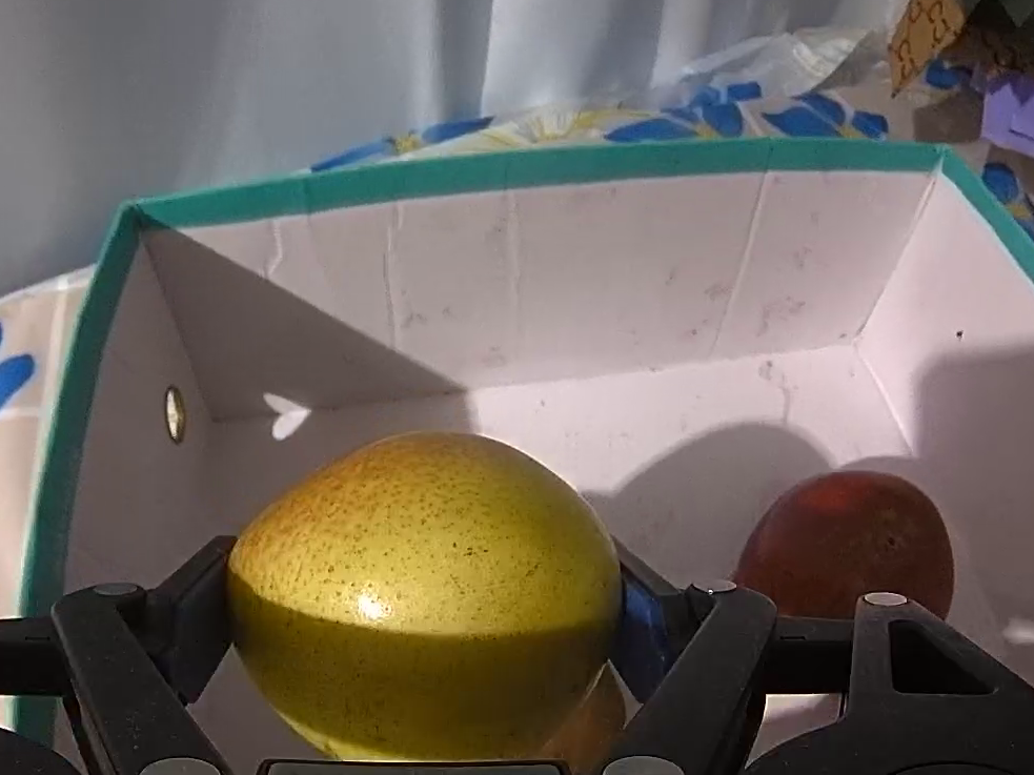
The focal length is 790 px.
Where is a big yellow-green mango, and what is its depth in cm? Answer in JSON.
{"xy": [422, 602], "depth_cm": 10.2}
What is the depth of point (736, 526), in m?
0.256
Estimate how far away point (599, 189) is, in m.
0.235
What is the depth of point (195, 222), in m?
0.225
